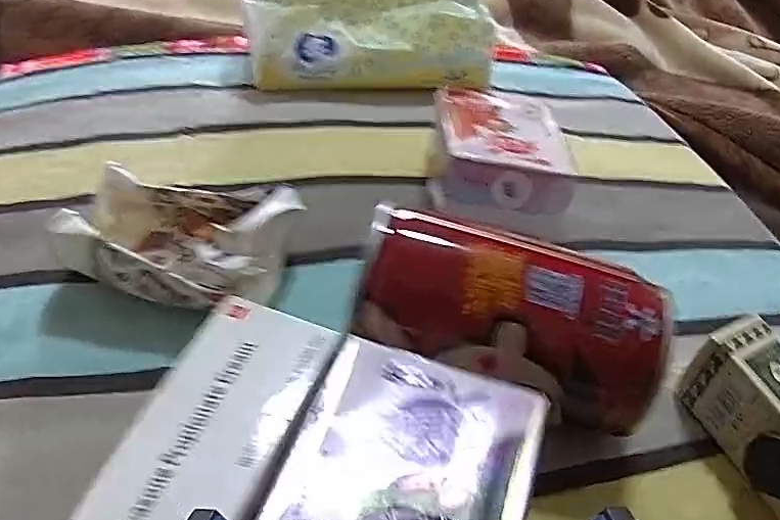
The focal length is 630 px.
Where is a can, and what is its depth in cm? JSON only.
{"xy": [566, 325], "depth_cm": 15.8}
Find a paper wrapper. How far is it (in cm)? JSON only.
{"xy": [157, 242], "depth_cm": 19.4}
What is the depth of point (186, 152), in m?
0.264
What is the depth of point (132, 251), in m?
0.192
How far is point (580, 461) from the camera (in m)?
0.183
